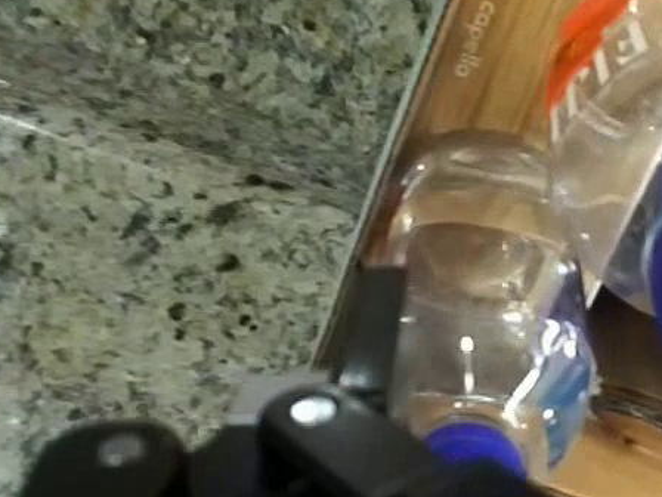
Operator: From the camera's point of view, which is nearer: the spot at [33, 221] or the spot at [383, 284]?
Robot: The spot at [383, 284], by the look of it.
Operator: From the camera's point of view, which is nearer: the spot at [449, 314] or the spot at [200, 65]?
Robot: The spot at [449, 314], by the look of it.
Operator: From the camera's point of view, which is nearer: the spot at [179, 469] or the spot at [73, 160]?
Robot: The spot at [179, 469], by the look of it.
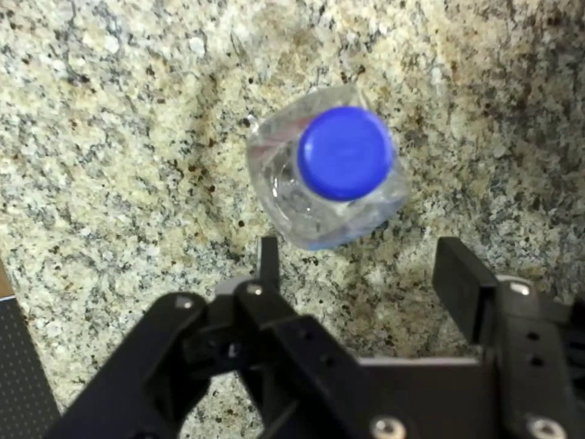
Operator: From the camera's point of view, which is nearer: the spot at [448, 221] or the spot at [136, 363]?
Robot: The spot at [136, 363], by the look of it.
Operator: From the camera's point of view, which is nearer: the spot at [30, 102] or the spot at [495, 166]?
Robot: The spot at [30, 102], by the look of it.
